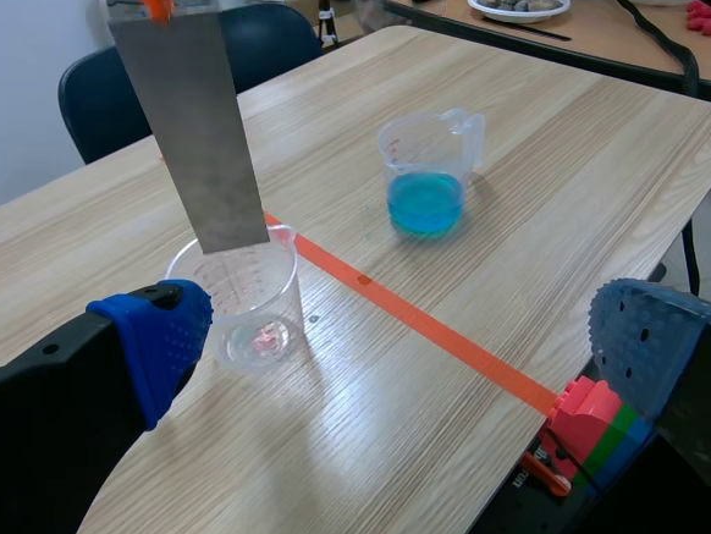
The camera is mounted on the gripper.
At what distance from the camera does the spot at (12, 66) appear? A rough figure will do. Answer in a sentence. As far as I can tell, the spot at (12, 66) is 187 centimeters from the camera.
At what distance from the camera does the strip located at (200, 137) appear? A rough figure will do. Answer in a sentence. As far as I can tell, the strip located at (200, 137) is 24 centimeters from the camera.
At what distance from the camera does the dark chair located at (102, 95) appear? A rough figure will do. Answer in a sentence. As far as I can tell, the dark chair located at (102, 95) is 67 centimeters from the camera.
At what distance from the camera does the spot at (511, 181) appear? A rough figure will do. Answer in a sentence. As far as I can tell, the spot at (511, 181) is 53 centimeters from the camera.
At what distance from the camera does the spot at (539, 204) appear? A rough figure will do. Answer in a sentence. As far as I can tell, the spot at (539, 204) is 49 centimeters from the camera.
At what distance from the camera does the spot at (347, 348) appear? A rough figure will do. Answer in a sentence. As far as I can tell, the spot at (347, 348) is 38 centimeters from the camera.
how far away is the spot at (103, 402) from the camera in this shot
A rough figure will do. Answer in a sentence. As far as I can tell, the spot at (103, 402) is 8 centimeters from the camera.
